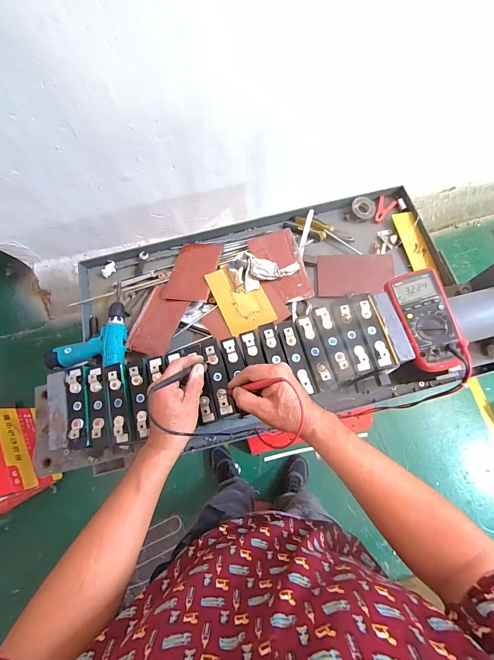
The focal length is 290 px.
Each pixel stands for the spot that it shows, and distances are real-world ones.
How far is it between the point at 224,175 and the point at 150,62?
1.492 ft

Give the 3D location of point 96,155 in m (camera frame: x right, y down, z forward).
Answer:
(-0.547, -0.635, 1.068)

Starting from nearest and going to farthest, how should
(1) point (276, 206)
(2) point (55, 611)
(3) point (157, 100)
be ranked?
(2) point (55, 611)
(3) point (157, 100)
(1) point (276, 206)

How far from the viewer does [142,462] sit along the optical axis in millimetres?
382

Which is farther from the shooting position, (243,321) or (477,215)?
(477,215)

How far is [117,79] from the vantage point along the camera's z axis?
34.23 inches

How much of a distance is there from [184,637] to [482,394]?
166.4 centimetres

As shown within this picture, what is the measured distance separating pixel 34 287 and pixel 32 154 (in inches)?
31.03

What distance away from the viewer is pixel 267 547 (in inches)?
13.30

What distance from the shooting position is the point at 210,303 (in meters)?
0.820

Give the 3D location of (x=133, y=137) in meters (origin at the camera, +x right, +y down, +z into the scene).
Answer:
(-0.393, -0.668, 1.020)

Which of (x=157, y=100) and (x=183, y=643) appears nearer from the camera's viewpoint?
(x=183, y=643)

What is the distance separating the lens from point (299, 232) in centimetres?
89.5

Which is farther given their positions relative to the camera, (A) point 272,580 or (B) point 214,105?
(B) point 214,105

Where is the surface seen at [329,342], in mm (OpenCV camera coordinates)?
(143, 22, 508)

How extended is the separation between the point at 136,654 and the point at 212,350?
13.86 inches

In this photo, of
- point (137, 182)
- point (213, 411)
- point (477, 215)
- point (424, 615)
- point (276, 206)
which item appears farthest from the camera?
point (477, 215)

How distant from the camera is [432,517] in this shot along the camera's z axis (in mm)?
315

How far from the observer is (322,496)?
4.020 ft

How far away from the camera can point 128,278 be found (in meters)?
0.889

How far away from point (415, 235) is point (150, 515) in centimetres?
95.3

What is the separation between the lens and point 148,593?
31.2 centimetres

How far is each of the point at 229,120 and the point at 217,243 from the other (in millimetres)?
510
